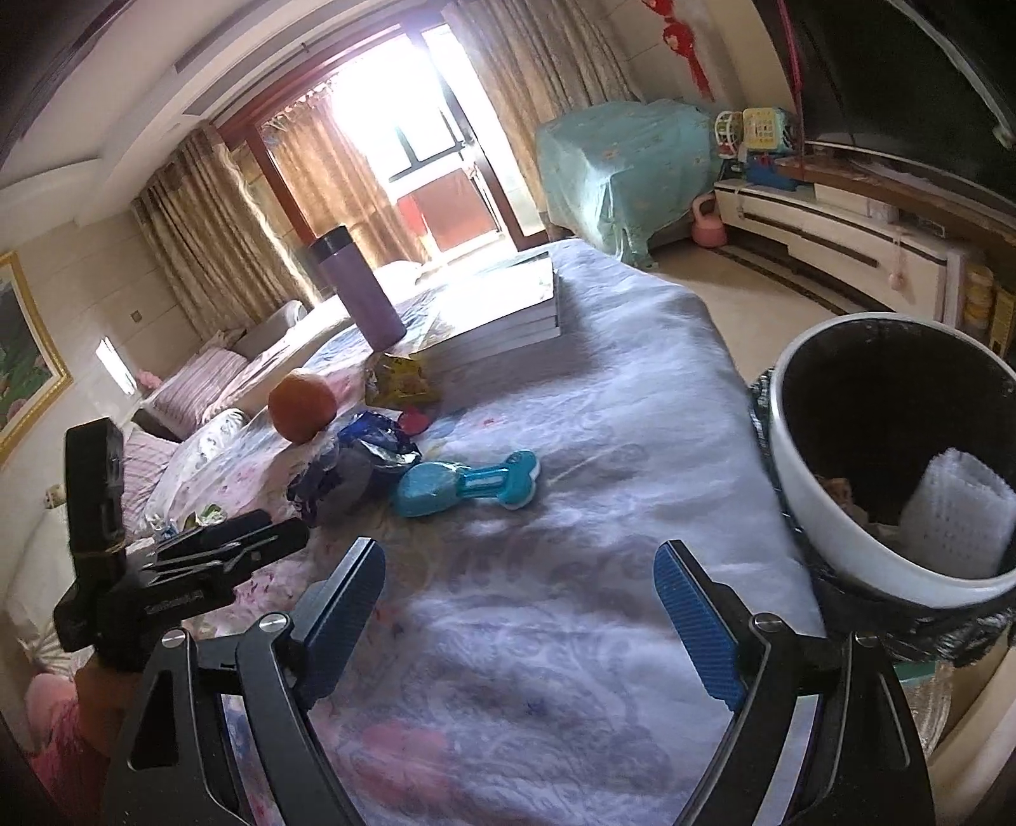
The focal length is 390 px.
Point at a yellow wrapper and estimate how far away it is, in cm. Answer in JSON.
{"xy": [404, 382], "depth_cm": 35.6}
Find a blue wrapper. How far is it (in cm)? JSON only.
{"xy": [362, 464], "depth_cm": 25.1}
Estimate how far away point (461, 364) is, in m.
0.39
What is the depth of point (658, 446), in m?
0.20
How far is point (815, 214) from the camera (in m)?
0.85
